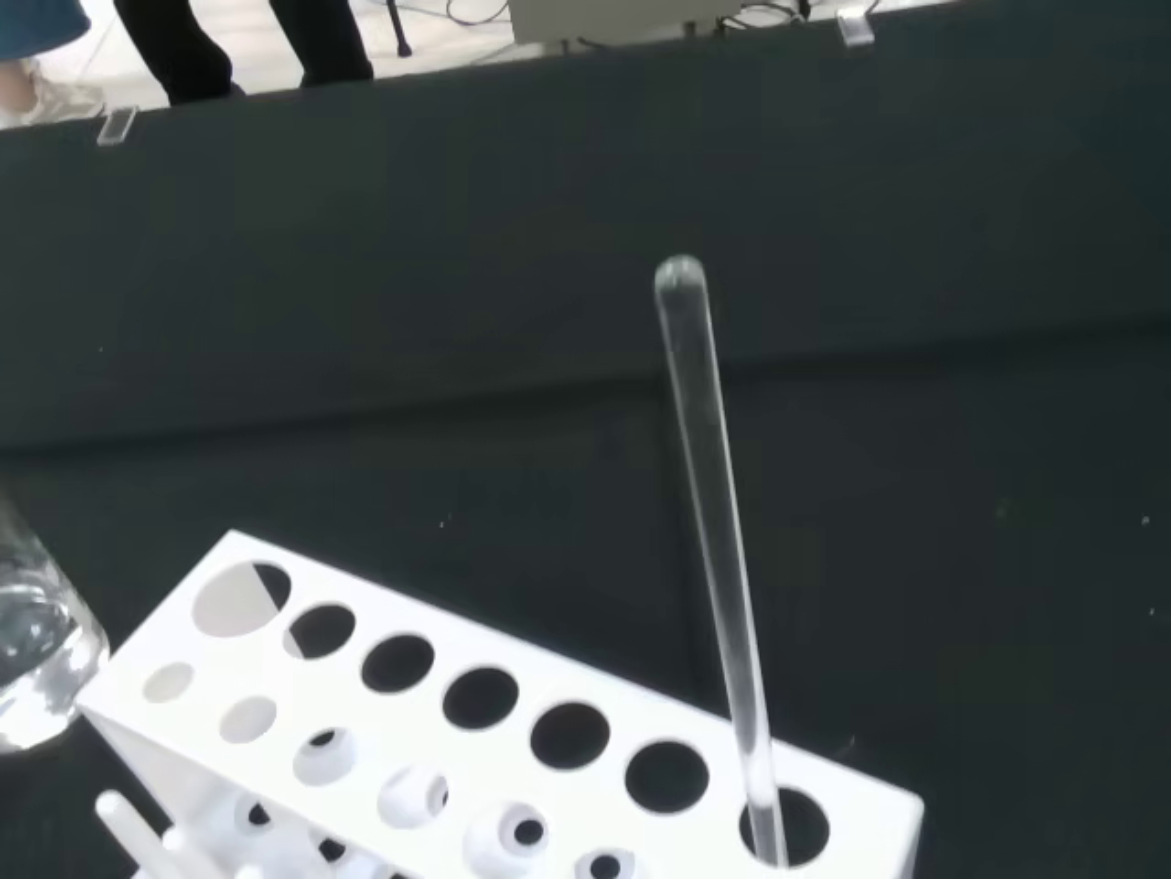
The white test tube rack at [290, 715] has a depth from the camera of 31 centimetres.
